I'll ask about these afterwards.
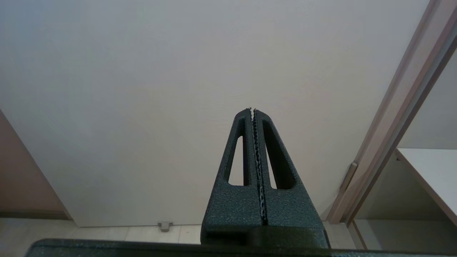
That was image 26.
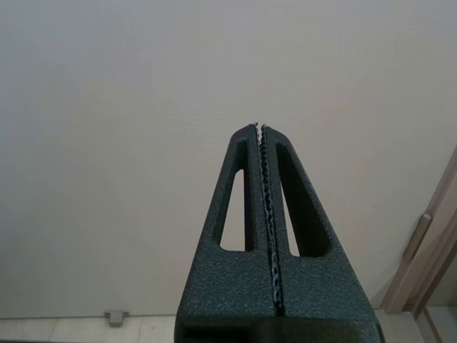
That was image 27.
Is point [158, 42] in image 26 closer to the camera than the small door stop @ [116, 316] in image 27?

yes

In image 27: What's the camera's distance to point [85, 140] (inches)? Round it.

22 inches

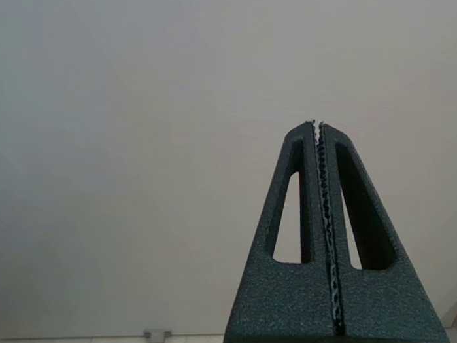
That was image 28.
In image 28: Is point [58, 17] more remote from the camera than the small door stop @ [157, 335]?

no

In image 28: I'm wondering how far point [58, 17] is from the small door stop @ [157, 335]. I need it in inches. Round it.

25 inches

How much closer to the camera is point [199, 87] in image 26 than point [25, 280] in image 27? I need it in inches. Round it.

10 inches

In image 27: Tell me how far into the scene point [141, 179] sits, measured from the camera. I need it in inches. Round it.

24 inches

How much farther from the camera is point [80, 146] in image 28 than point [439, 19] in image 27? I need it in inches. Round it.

5 inches

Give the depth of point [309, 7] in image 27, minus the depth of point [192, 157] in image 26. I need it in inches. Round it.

-8 inches

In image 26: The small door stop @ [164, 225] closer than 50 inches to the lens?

yes

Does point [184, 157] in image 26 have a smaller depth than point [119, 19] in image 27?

no

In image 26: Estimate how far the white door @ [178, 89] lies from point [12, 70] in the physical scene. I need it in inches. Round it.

14 inches

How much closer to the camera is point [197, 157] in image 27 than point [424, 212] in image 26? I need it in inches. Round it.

8 inches

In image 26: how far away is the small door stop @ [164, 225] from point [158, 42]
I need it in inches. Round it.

26 inches

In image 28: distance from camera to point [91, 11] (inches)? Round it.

19 inches

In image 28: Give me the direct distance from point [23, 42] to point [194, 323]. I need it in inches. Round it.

23 inches

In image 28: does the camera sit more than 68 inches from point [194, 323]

no

